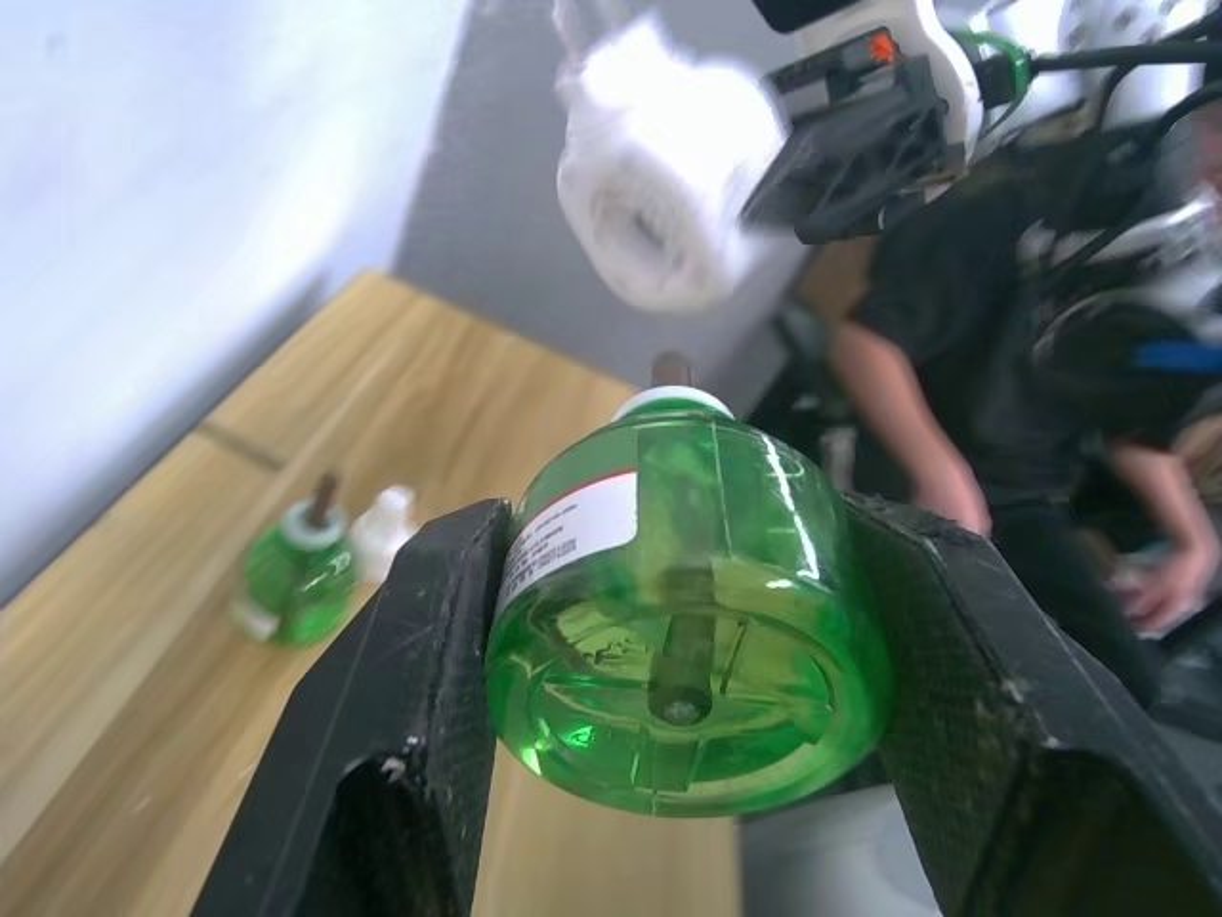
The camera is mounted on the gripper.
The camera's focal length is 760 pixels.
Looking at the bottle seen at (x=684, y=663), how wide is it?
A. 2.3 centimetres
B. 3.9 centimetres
B.
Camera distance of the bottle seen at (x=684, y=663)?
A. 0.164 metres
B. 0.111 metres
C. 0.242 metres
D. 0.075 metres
D.
